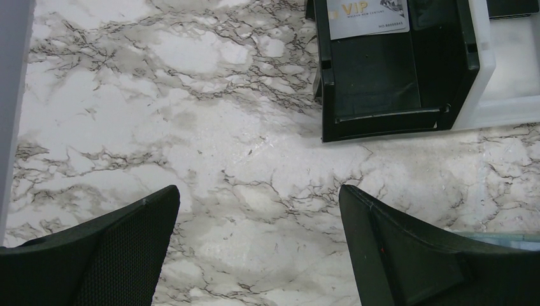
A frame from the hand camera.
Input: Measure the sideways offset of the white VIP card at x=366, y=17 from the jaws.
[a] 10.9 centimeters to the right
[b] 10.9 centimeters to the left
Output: a
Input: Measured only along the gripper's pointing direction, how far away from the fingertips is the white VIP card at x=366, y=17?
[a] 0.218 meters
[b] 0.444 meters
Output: a
